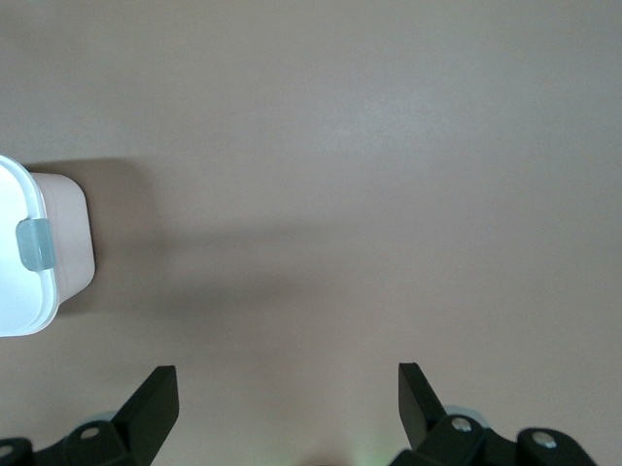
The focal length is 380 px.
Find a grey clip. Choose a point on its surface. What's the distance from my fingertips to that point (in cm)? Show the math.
Where the fingertips would meet: at (288, 371), depth ~ 16.4 cm
Grey clip: at (36, 243), depth ~ 46.3 cm
Ahead = object depth - fingertip depth = 46.3 - 16.4 = 29.9 cm
Right of the fingertips ~ -33.4 cm
Down from the fingertips ~ -4.9 cm
Total distance = sqrt(ahead**2 + right**2 + down**2) = sqrt(29.9**2 + (-33.4)**2 + (-4.9)**2) = 45.1 cm
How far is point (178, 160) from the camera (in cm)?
59.7
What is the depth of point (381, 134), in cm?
58.0
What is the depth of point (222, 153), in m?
0.593
